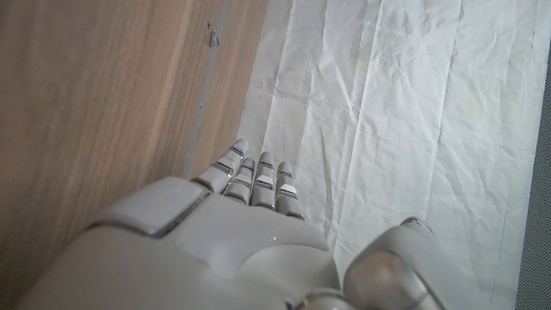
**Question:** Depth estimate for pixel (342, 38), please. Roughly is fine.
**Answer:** 54 centimeters

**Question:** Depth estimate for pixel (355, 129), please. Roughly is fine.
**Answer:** 53 centimeters

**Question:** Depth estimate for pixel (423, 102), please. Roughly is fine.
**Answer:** 55 centimeters

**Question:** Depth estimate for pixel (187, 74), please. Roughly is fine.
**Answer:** 20 centimeters

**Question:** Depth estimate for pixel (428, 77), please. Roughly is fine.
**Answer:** 55 centimeters

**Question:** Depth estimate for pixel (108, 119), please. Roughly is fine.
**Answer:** 12 centimeters

